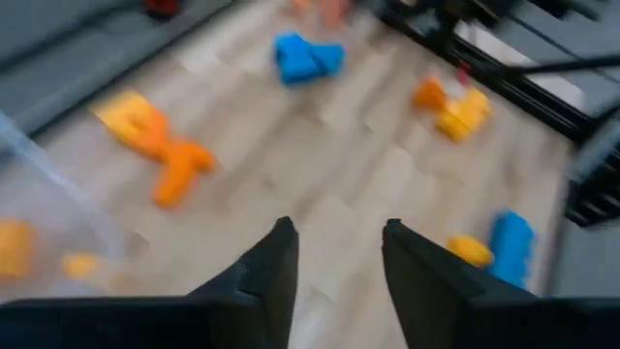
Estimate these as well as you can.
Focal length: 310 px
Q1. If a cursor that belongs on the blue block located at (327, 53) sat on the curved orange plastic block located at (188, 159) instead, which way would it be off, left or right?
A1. Left.

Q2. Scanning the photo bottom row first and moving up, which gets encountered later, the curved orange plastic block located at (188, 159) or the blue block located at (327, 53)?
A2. The blue block.

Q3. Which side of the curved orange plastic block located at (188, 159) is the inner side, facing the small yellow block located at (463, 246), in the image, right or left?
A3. Right.

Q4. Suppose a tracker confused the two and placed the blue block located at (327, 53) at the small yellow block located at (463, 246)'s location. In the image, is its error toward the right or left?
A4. Right.

